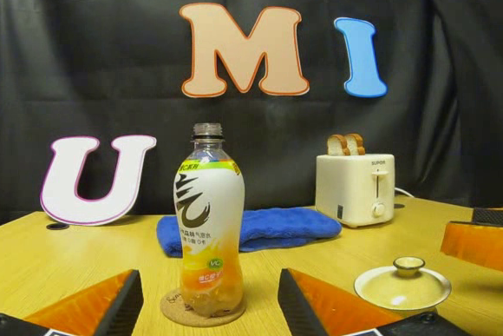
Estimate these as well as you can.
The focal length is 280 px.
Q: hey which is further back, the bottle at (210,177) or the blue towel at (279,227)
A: the blue towel
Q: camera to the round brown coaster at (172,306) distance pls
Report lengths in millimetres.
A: 249 millimetres
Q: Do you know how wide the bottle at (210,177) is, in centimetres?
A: 5.3 centimetres
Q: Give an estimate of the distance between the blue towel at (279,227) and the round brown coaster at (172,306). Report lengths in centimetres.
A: 24.6 centimetres
